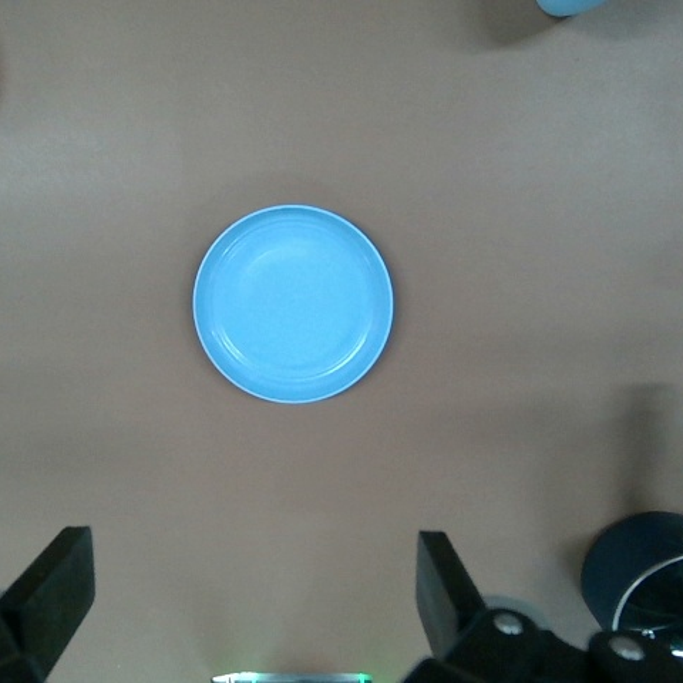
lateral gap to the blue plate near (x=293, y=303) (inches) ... right: 0.5
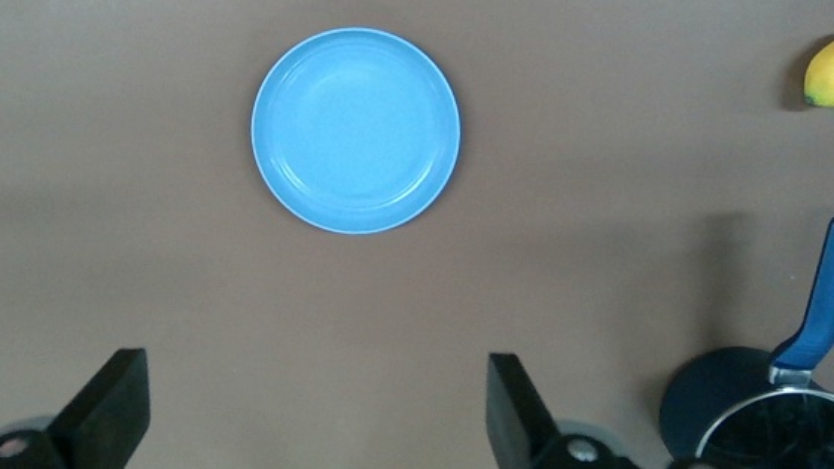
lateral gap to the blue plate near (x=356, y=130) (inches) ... right: 0.4
